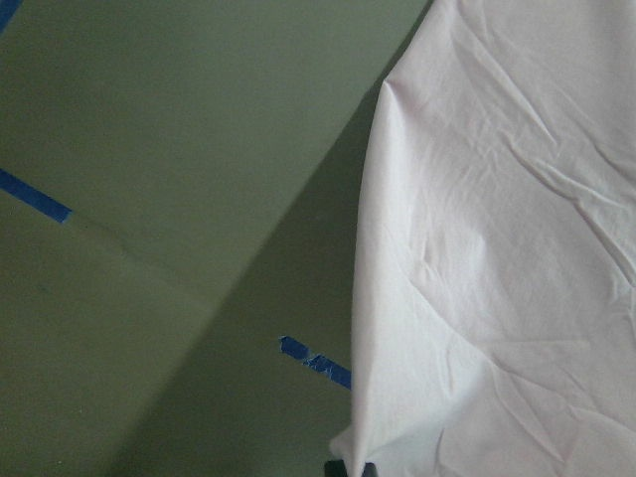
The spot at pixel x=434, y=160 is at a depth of twenty-nine centimetres.
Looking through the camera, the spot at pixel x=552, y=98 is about twenty-nine centimetres away.
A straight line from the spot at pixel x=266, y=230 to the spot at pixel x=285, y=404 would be eleven centimetres long.
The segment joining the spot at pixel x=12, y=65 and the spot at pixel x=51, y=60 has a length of two centimetres.
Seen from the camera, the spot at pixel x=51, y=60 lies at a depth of twenty-seven centimetres.
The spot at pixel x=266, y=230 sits twenty-eight centimetres from the camera.
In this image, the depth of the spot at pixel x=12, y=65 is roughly twenty-seven centimetres.
